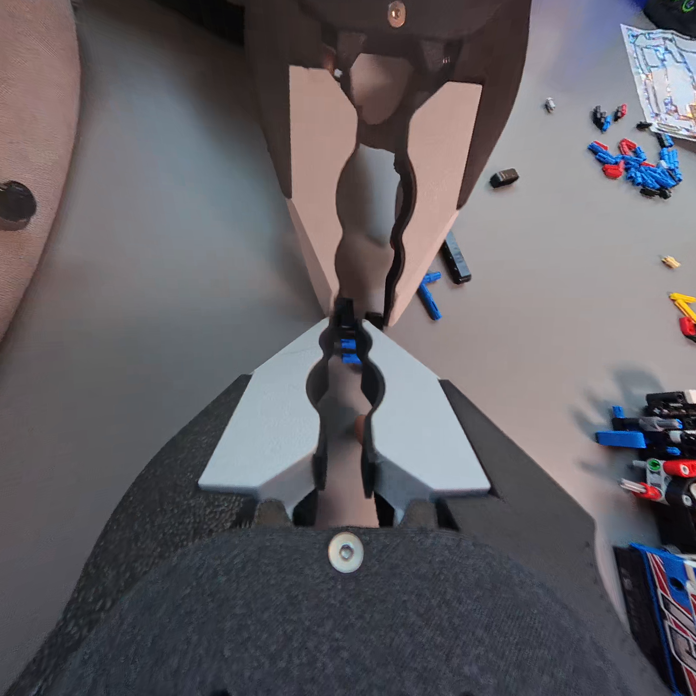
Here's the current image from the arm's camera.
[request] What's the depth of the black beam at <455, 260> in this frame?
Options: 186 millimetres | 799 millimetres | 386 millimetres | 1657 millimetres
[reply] 186 millimetres
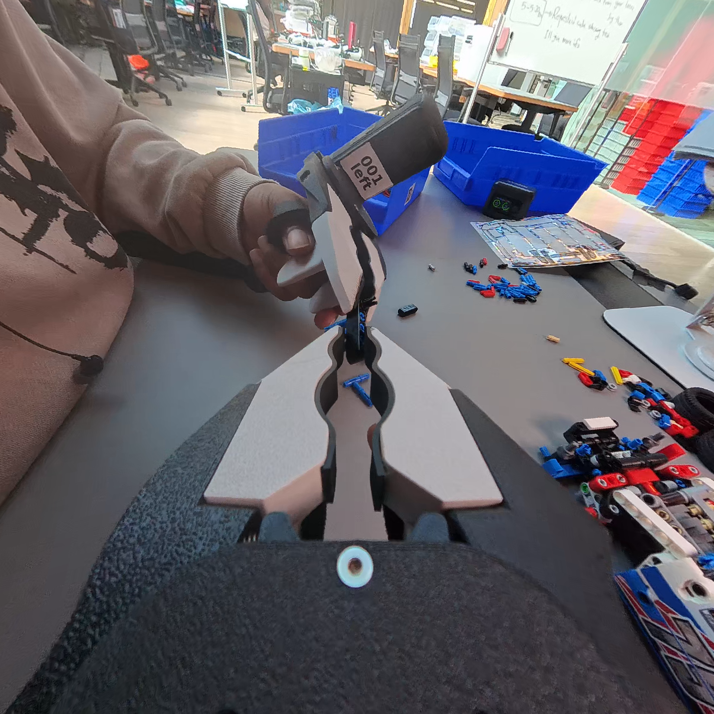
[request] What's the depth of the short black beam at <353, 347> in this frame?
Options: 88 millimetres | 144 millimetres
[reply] 144 millimetres
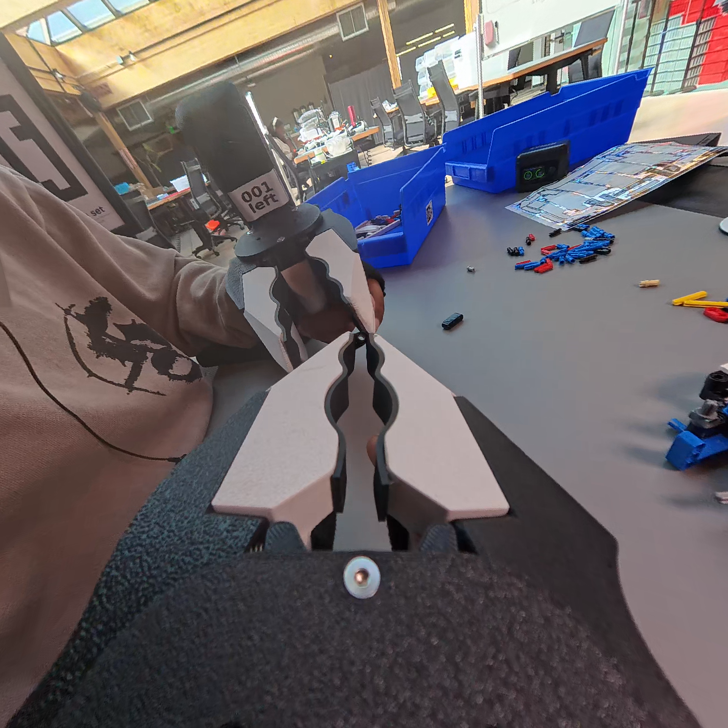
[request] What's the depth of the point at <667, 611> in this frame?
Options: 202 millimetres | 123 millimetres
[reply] 123 millimetres
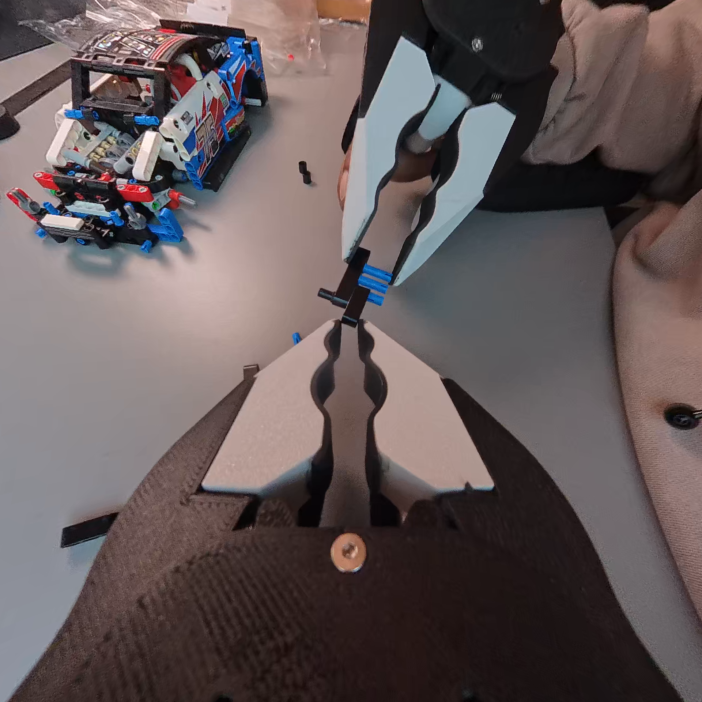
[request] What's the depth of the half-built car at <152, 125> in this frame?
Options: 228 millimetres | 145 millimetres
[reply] 228 millimetres
